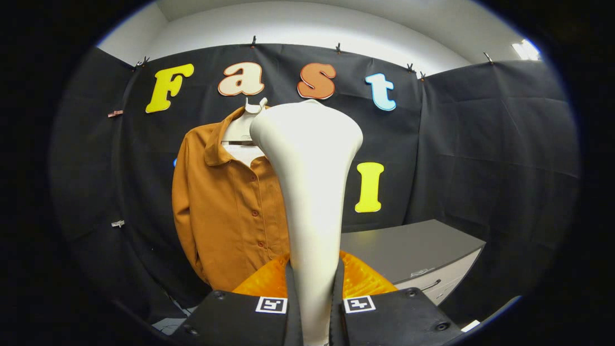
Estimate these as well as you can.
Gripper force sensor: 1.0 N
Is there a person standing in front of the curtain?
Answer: No, nobody is there.
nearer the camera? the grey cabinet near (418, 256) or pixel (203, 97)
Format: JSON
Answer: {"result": "grey cabinet near (418, 256)"}
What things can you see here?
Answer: Garment, hanger, pale handheld object, cut-out letters, black fabric, clips, cabinet, gripper jaws with markers.
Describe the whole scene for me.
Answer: The gripper is holding a pale, long-handled object upright in front of a hanging brown-orange garment. Behind it, black fabric is clipped up as a backdrop and decorated with large colourful letters. A cabinet with a grey top stands to the right.
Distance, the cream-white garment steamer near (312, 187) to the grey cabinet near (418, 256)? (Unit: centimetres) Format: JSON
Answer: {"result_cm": 47.9}
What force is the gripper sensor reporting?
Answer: The gripper force sensor reports 1.0 N.
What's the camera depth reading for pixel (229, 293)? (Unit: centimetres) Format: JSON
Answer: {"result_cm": 6.6}
